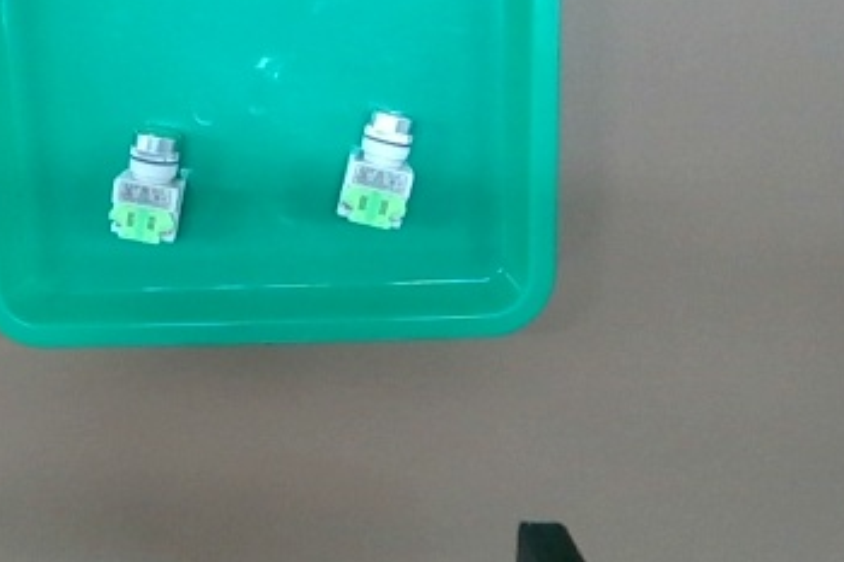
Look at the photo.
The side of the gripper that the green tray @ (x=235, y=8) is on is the left.
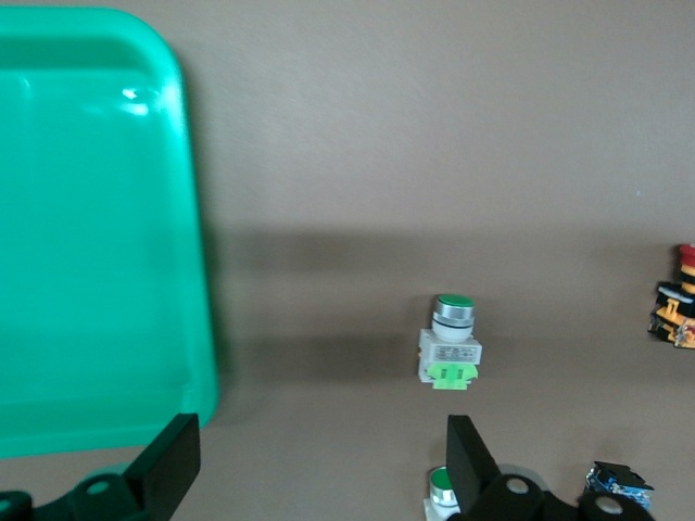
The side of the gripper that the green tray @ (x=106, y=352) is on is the left.
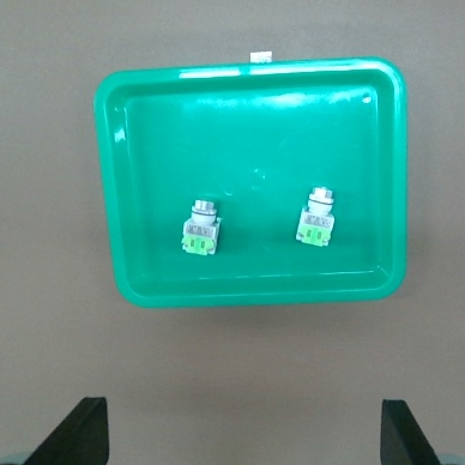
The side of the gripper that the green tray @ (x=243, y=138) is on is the left.
